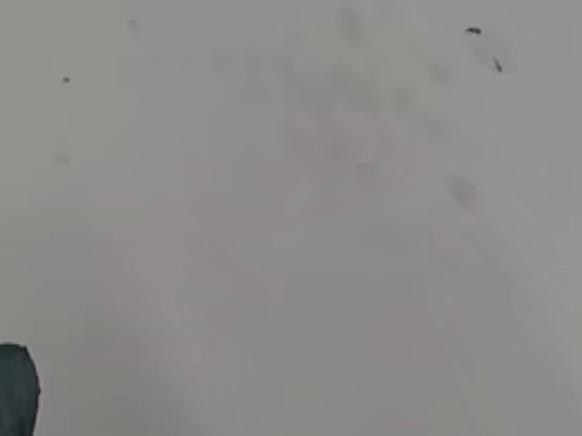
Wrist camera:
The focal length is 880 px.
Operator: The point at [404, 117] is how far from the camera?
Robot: about 21.8 cm
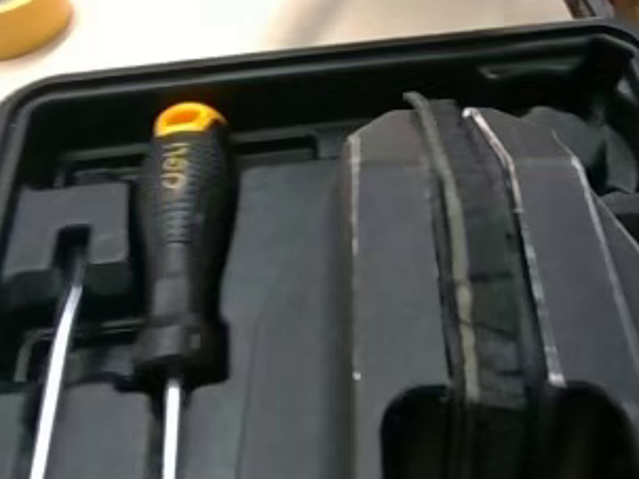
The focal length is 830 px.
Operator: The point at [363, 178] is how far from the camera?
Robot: about 7.1 cm
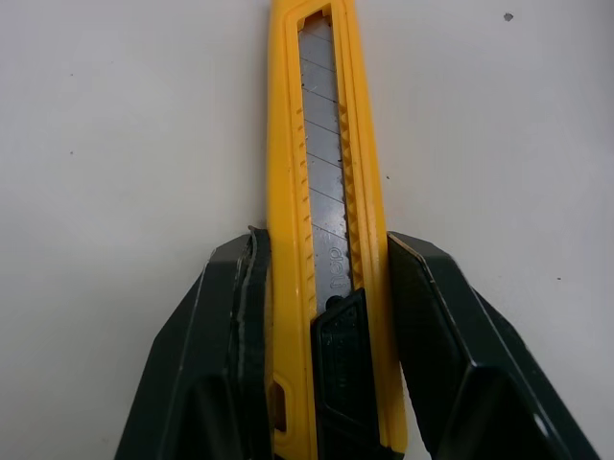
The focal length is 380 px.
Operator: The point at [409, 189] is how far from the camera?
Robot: about 11.6 cm
